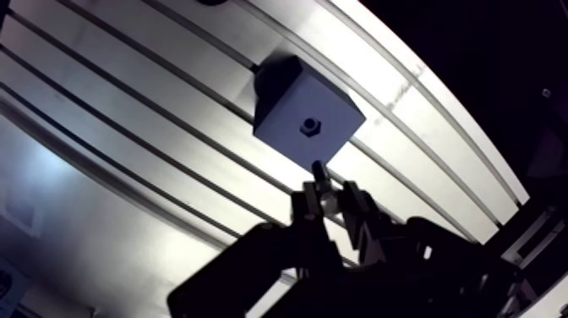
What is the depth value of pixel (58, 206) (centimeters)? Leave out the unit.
40.2
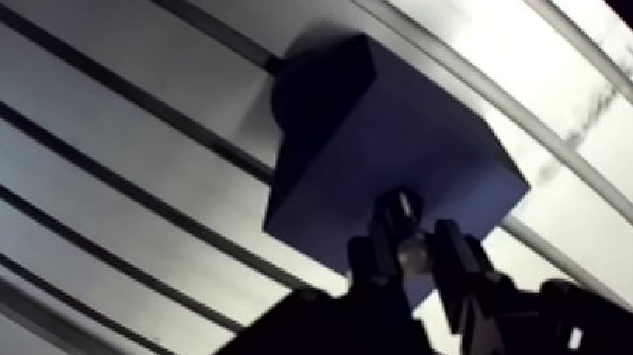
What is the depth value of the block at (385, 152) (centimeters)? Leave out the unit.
18.8
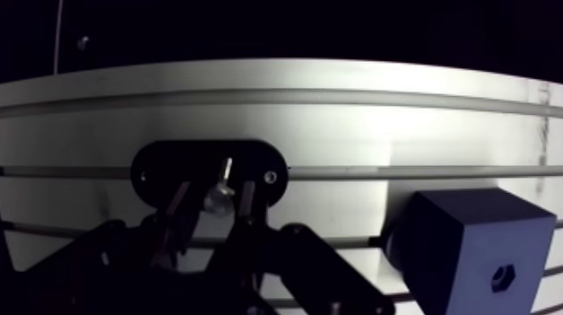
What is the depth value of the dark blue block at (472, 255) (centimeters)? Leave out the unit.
15.9
